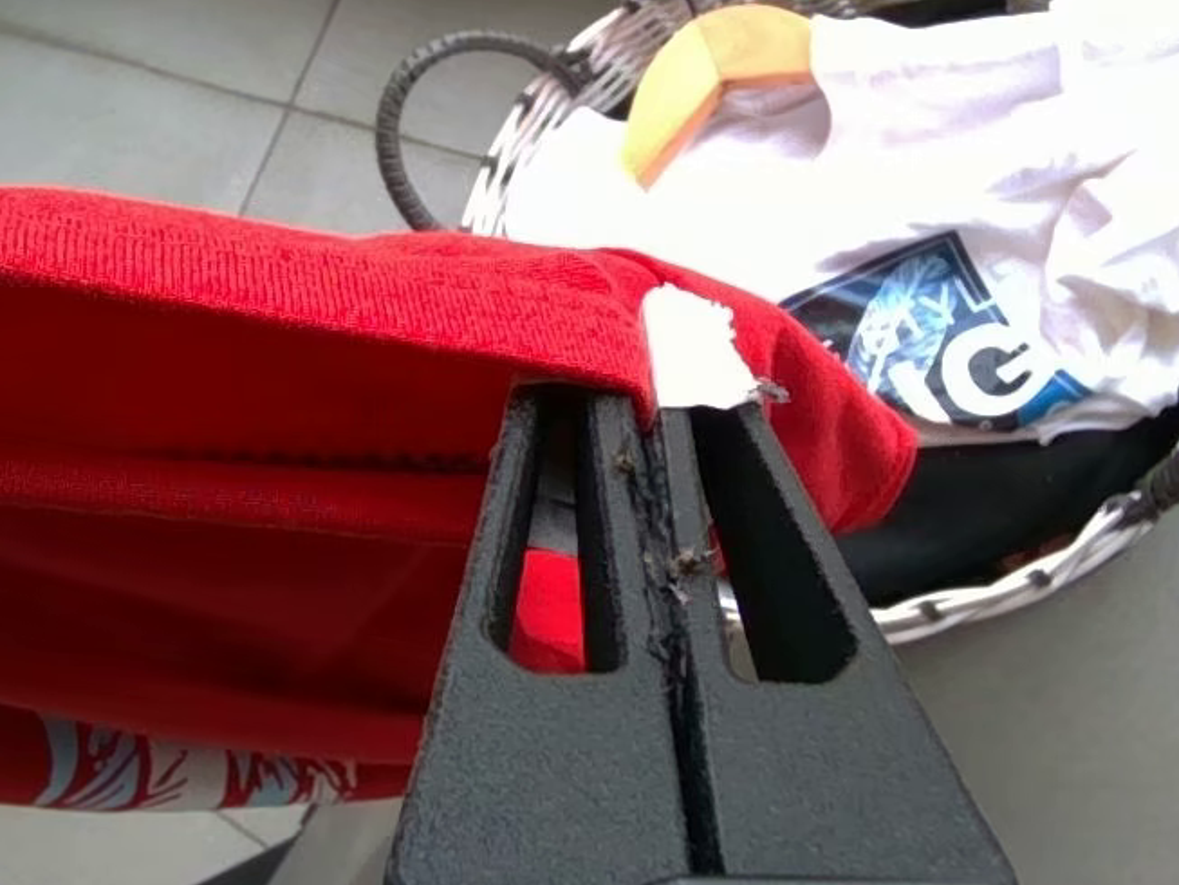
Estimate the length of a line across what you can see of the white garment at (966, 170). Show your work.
Actual size ≈ 18.6 cm
Opposite edges: (932, 28), (1030, 433)
Size in pixels = √((1030 - 932)² + (433 - 28)²) = 417 px
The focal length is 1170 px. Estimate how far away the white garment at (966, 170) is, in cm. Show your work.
Depth = focal length × actual size / size in pixels = 1170 × 18.6 / 417 = 52.2 cm
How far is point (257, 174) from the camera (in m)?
1.159
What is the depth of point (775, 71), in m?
0.560
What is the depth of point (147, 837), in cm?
101.4
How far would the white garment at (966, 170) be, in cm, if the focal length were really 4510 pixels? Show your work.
Depth = focal length × actual size / size in pixels = 4510 × 18.6 / 417 = 201.2 cm
